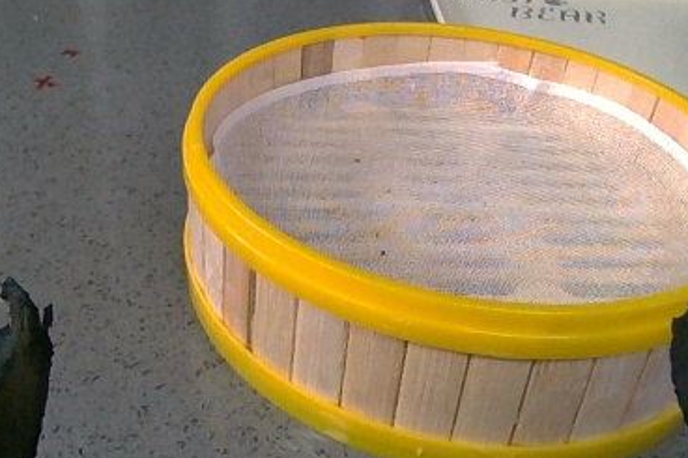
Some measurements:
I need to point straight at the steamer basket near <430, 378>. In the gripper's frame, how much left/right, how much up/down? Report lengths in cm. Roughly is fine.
3cm right and 9cm down.

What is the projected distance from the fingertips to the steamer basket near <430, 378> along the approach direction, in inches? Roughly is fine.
3in.

